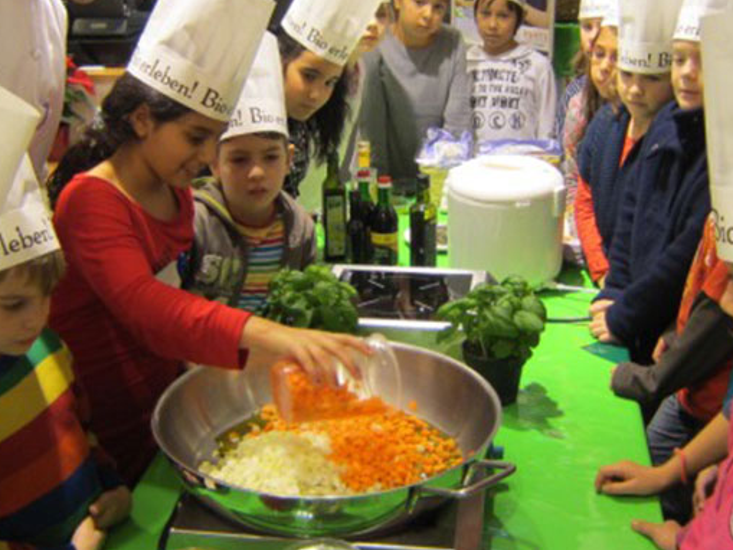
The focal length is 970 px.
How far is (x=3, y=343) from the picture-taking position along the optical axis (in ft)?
4.10

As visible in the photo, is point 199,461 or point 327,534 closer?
point 327,534

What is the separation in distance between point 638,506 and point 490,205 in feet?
2.82

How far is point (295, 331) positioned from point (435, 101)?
6.72ft

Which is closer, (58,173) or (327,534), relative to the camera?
(327,534)

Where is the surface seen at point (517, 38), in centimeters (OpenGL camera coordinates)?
(59, 93, -379)

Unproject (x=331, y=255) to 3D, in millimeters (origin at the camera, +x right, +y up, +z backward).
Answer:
(-82, 46, -2303)

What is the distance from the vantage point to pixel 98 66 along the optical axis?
15.0ft

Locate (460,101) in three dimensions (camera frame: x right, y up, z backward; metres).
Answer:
(0.31, 0.58, -3.24)

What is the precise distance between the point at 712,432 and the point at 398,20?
230cm

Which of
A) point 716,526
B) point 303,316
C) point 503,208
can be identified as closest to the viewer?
point 716,526

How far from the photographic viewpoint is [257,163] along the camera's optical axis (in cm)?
188

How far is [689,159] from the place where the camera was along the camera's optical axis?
190 cm

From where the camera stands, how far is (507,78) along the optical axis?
3.25m

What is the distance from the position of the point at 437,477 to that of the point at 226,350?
44 centimetres

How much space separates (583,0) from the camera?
2999mm

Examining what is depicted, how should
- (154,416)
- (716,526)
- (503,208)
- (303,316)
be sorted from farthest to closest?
1. (503,208)
2. (303,316)
3. (154,416)
4. (716,526)

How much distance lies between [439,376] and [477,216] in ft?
2.32

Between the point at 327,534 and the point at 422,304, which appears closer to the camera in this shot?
the point at 327,534

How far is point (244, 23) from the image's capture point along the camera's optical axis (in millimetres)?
1651

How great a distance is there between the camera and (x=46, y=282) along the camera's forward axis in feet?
4.18

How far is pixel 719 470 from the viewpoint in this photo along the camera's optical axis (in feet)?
4.02

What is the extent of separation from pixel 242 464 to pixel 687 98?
3.92 feet
